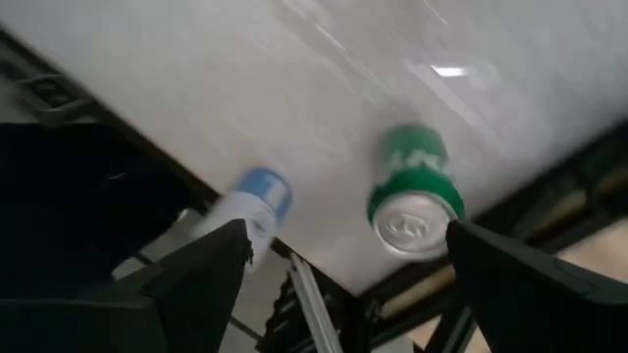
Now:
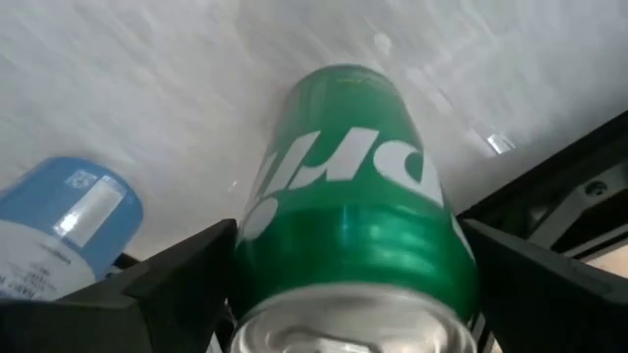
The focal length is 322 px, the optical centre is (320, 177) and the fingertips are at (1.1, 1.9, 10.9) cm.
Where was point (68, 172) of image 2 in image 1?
[263, 175]
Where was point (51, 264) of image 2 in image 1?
[264, 212]
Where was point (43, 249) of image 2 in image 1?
[261, 206]
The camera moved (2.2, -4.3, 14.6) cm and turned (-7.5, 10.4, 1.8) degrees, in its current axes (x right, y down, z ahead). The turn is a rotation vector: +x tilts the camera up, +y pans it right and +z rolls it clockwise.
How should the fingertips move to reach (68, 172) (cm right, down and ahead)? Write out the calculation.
In image 1: (263, 175)
Lens distortion: small
Without the rotation = (263, 175) rotated by (7.5, -10.4, -1.8) degrees = (198, 134)
Disparity in x = 198 - 68 = 130 px
Pixels from centre = 198 - 320 = -122 px
Depth = (focal length · move right - pixels from centre · move ahead) / disparity = (322 · 2.2 - (-122) · 14.6) / 130 = (708.4 - (-1781.2)) / 130 = 2489.6 / 130 = 19.2 cm
Right of the camera ≈ -15.3 cm
Down from the camera ≈ -0.3 cm
Offset = (right, down, depth) - fingertips = (-15.3, -0.3, 19.2) - (1.1, 1.9, 10.9) = (-16.4, -2.2, 8.3) cm
If I closed now, would that point be between the fingertips? no
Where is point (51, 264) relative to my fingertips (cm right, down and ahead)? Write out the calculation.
In image 1: (264, 212)
Lens distortion: small
Without the rotation = (264, 212) rotated by (7.5, -10.4, -1.8) degrees = (202, 173)
Disparity in x = 202 - 51 = 151 px
Pixels from centre = 202 - 320 = -118 px
Depth = (focal length · move right - pixels from centre · move ahead) / disparity = (322 · 2.2 - (-118) · 14.6) / 151 = (708.4 - (-1722.8)) / 151 = 2431.2 / 151 = 16.1 cm
Right of the camera ≈ -13.7 cm
Down from the camera ≈ 4.4 cm
Offset = (right, down, depth) - fingertips = (-13.7, 4.4, 16.1) - (1.1, 1.9, 10.9) = (-14.8, 2.5, 5.2) cm
If I closed now, would that point be between the fingertips? no
